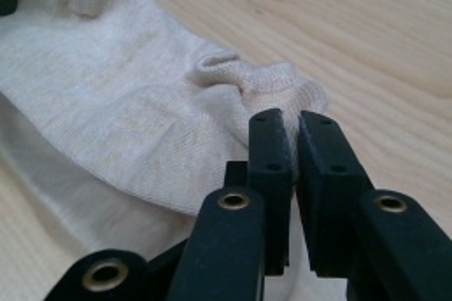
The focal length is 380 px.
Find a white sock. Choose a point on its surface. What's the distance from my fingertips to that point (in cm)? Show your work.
Where the fingertips would meet: at (288, 151), depth ≈ 11.2 cm
White sock: at (134, 97), depth ≈ 13.3 cm
Forward = object depth - fingertip depth = 13.3 - 11.2 = 2.1 cm
Right of the fingertips ≈ -5.2 cm
Down from the fingertips ≈ -1.8 cm
Straight-line distance = sqrt(forward^2 + right^2 + down^2) = sqrt(2.1^2 + (-5.2)^2 + (-1.8)^2) = 5.9 cm
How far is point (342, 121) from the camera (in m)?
0.192
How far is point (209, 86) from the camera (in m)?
0.131
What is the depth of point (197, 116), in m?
0.119
